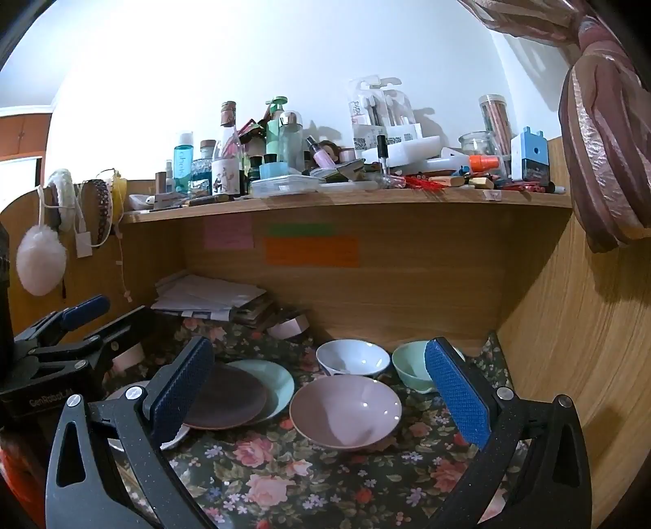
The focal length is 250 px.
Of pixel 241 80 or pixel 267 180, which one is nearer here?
pixel 267 180

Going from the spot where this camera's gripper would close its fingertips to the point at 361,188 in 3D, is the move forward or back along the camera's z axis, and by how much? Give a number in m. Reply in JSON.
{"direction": "forward", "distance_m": 0.127}

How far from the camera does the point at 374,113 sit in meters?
0.373

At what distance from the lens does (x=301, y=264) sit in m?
0.534

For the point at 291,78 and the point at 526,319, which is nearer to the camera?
the point at 526,319

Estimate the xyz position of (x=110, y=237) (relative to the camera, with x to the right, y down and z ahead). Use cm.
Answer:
(-42.4, -6.4, 37.6)

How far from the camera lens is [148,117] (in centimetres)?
57.7

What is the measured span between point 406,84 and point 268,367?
640mm

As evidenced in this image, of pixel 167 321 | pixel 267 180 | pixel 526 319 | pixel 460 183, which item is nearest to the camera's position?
pixel 460 183

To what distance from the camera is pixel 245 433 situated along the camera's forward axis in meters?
0.309

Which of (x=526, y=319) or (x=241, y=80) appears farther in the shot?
(x=241, y=80)

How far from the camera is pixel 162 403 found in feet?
0.195

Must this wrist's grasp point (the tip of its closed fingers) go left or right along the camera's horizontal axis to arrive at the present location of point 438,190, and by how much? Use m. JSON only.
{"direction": "right", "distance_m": 0.122}

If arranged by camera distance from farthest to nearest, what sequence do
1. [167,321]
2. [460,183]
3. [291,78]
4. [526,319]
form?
[167,321] → [291,78] → [526,319] → [460,183]

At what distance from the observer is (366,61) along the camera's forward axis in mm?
390

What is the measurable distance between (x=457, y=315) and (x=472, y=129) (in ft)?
1.260

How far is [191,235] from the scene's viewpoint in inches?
23.57

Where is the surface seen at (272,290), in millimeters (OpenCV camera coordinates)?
(-107, 50, 570)

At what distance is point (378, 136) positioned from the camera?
24.7 cm

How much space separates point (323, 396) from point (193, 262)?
19.00 inches

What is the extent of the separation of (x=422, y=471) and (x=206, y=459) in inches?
11.46

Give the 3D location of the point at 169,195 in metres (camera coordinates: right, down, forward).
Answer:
(-0.269, -0.130, 0.382)

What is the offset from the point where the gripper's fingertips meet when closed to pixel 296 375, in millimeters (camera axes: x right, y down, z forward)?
(-47, 176, 335)

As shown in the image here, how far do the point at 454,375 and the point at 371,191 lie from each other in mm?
214

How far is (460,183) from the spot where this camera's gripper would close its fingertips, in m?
0.220

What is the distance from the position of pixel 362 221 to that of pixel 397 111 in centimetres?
22.4

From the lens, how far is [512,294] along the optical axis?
37.6 cm
